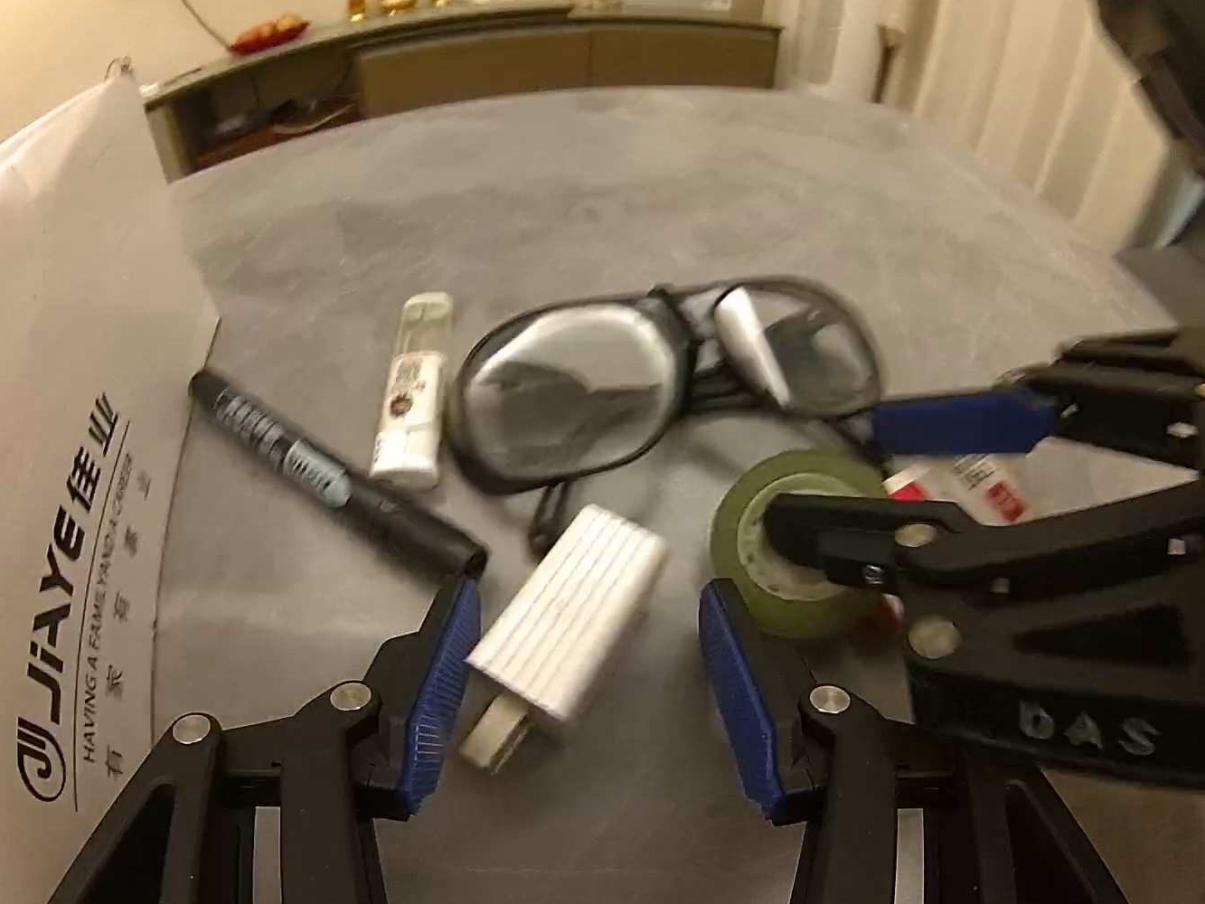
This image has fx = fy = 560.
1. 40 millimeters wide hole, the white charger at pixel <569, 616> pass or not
Yes.
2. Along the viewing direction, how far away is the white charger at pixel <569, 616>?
9.9 centimeters.
